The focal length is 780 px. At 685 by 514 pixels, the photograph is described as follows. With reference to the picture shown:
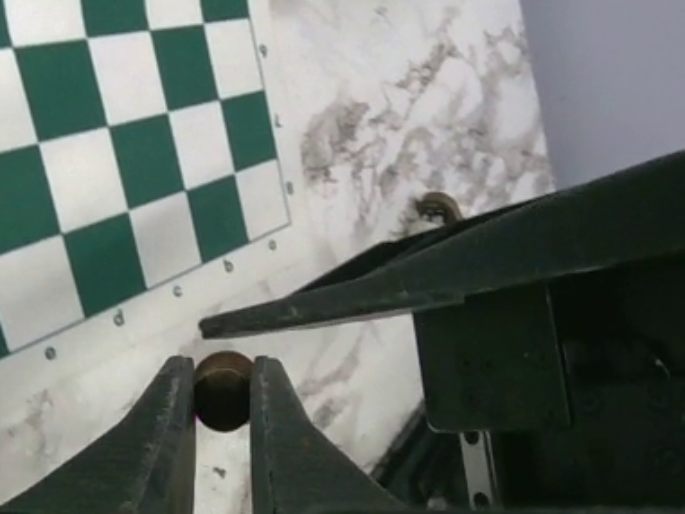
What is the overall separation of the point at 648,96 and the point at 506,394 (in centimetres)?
61.7

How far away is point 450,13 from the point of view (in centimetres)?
60.8

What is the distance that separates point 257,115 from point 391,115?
0.465 ft

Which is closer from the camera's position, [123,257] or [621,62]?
[123,257]

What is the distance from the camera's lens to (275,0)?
16.81 inches

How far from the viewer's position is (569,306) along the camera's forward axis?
212mm

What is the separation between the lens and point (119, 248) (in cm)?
33.0

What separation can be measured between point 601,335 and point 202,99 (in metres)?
0.24

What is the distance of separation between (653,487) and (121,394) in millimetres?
220

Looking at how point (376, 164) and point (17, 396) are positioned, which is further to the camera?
point (376, 164)

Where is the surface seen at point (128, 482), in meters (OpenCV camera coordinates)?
(-0.024, 0.025, 0.083)

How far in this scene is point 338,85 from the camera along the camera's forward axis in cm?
47.8

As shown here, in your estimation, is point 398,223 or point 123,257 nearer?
point 123,257

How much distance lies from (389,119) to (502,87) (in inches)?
7.99

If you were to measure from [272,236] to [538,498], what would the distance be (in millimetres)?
236

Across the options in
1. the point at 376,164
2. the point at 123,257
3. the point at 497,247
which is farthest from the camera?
the point at 376,164

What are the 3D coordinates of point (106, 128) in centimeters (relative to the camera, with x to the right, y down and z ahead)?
(-10.1, -5.5, 32.6)

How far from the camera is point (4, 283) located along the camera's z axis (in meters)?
0.28

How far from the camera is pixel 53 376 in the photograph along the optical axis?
30.1 cm

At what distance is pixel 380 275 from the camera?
0.19m

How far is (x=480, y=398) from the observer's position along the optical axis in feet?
0.73

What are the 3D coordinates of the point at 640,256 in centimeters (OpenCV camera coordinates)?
(6.5, 0.0, 17.8)

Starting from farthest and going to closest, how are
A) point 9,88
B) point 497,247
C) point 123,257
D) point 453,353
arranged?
point 123,257
point 9,88
point 453,353
point 497,247
